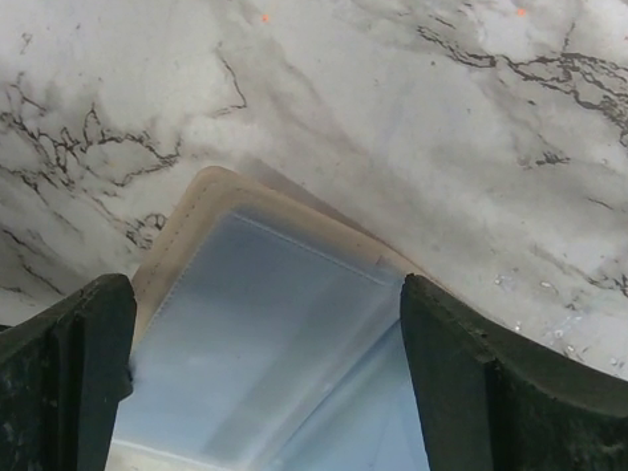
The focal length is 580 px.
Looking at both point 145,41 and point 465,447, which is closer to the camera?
point 465,447

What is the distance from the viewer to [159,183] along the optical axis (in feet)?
0.571

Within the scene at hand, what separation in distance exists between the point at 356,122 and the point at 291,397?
8.2cm

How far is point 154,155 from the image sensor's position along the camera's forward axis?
171 millimetres

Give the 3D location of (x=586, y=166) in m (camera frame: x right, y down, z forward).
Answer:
(0.070, -0.018, 0.152)

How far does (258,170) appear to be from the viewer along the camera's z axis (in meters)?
0.167

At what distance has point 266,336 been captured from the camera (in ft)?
0.523

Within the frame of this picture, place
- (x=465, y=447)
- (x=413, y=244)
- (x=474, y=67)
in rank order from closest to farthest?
(x=465, y=447)
(x=474, y=67)
(x=413, y=244)

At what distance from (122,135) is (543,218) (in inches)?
4.84

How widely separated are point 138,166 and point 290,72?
5.6cm

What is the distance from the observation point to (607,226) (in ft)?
0.515

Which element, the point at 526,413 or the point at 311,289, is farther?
the point at 311,289

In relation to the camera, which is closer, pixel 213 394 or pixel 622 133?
pixel 622 133

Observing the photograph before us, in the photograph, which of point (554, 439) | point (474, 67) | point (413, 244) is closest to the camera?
point (554, 439)

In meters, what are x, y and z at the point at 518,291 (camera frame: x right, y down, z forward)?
(0.058, 0.016, 0.168)

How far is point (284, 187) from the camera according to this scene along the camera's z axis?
168mm

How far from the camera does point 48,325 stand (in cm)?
10.4

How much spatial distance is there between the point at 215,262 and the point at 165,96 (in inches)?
2.04

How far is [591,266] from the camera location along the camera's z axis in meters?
0.162

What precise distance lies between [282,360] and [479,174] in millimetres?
75

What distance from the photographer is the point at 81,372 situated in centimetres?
11.1

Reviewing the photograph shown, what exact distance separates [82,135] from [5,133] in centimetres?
2.7

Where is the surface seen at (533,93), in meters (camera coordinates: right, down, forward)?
(0.055, -0.036, 0.147)
